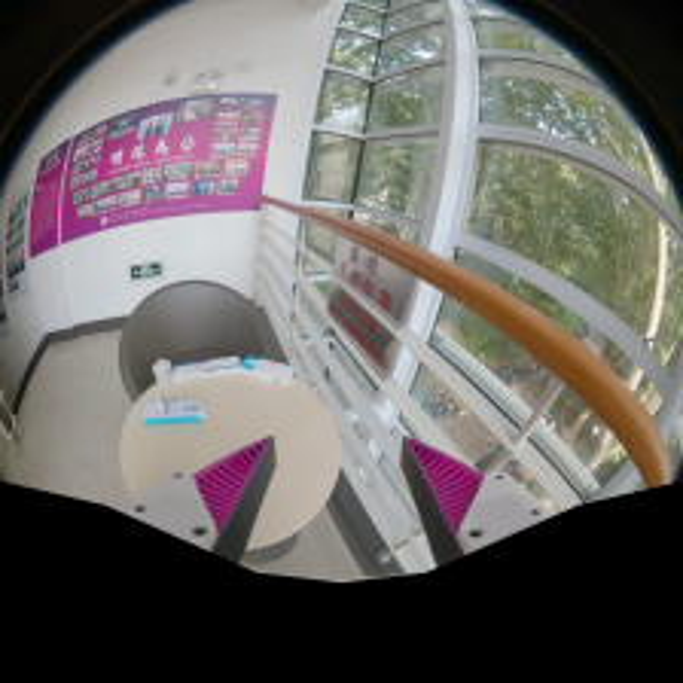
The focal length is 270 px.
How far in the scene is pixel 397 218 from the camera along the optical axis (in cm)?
205.3

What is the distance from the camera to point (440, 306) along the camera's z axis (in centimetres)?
183.9

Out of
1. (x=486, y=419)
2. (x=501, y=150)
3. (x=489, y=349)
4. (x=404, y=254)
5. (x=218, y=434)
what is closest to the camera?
(x=486, y=419)

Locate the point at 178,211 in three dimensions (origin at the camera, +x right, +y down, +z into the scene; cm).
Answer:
(-143.6, -112.9, 180.9)

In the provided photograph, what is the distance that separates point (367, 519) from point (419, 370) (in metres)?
1.216

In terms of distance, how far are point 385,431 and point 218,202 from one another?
7.394ft

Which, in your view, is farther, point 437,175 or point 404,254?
point 437,175

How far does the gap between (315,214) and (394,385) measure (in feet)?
2.340

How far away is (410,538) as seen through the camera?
24.37 inches

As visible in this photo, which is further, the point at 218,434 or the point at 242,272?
the point at 242,272

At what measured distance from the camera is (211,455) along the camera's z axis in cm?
52.9

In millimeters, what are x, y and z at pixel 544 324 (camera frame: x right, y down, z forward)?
(285, -22, 295)

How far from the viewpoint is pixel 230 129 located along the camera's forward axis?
1.573 m

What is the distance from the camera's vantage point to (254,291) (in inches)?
101.23

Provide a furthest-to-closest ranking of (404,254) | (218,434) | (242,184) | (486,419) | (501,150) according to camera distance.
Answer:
(242,184) > (501,150) > (218,434) > (404,254) > (486,419)

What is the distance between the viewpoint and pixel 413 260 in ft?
1.679

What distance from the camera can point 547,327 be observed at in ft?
0.952

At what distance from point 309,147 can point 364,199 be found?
788 millimetres

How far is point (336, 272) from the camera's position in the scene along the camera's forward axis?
2.941ft

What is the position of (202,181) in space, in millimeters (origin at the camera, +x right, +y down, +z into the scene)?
(-1201, -1373, 1759)

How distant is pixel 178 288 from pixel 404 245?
1.175 m

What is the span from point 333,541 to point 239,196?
2.605 m

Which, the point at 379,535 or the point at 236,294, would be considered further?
the point at 236,294
